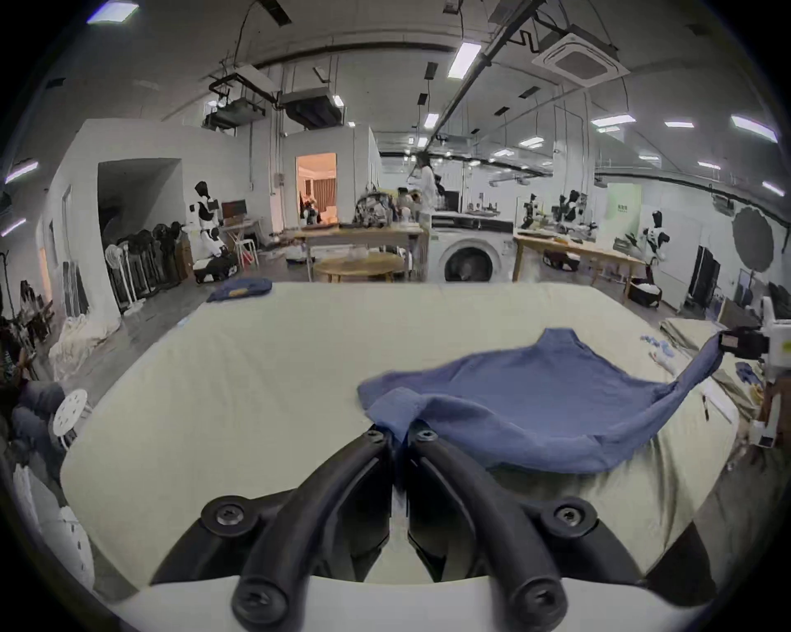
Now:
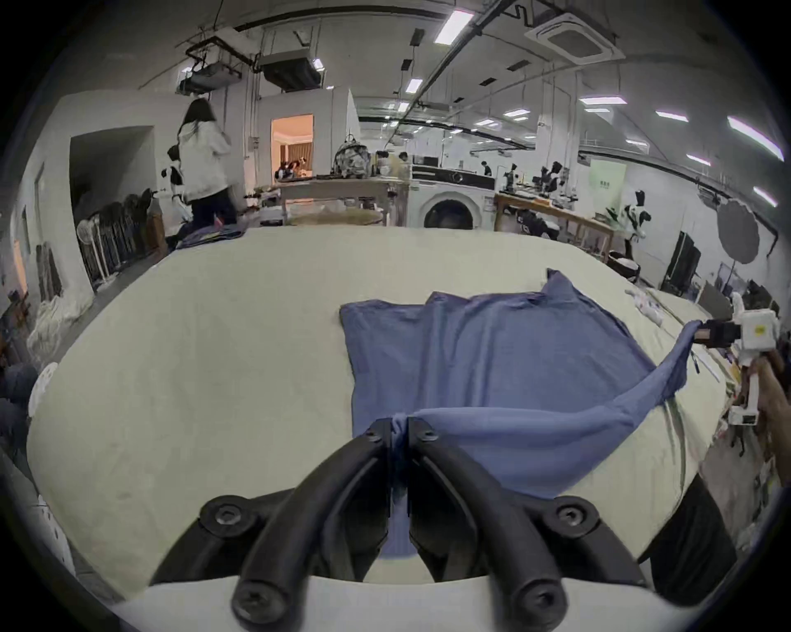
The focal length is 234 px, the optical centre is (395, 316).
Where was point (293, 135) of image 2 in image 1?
[318, 170]
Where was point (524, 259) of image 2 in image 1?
[538, 315]
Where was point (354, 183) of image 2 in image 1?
[376, 232]
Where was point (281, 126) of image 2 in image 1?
[305, 162]
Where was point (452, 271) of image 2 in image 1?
[466, 340]
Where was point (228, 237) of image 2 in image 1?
[255, 294]
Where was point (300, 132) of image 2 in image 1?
[324, 168]
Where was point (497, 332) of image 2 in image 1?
[498, 412]
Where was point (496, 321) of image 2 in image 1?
[500, 399]
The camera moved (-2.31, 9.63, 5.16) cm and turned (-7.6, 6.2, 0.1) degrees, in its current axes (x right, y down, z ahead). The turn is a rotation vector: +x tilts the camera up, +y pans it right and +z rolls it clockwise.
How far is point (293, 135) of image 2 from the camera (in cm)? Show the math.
Same point in image 1: (318, 170)
Lens distortion: too large to triangulate
Depth ≈ 438.0 cm
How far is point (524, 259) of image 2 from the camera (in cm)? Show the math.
Same point in image 1: (538, 315)
Lens distortion: too large to triangulate
Depth ≈ 72.7 cm
